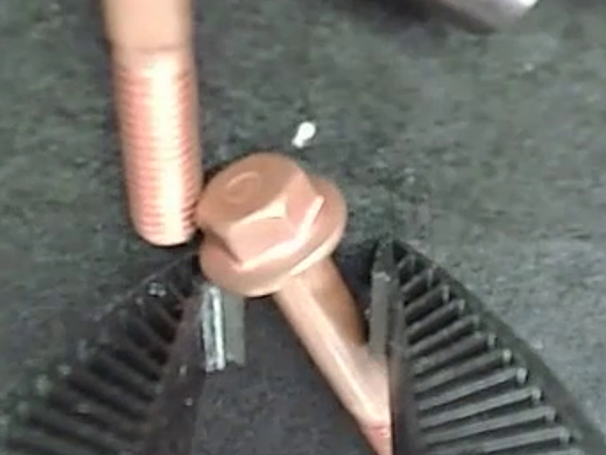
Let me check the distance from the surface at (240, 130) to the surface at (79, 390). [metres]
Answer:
0.041
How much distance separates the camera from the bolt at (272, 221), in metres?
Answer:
0.103
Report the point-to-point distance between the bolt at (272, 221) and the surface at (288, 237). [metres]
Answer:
0.003
